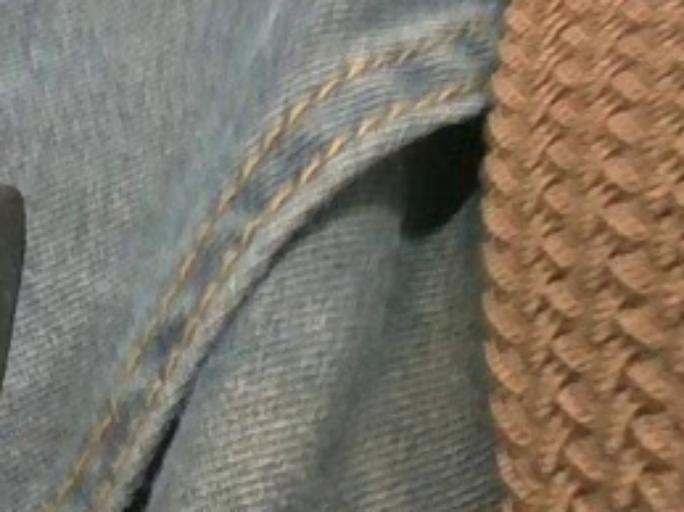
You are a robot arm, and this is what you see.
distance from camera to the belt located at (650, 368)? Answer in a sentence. Looking through the camera, the belt located at (650, 368) is about 92 mm away.
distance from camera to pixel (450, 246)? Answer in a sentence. Looking through the camera, pixel (450, 246) is about 104 mm away.
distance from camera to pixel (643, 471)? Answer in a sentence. Looking through the camera, pixel (643, 471) is about 89 mm away.
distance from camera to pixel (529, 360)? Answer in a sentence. Looking through the camera, pixel (529, 360) is about 102 mm away.
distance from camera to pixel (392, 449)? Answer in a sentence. Looking through the camera, pixel (392, 449) is about 97 mm away.
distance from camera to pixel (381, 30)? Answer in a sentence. Looking through the camera, pixel (381, 30) is about 106 mm away.
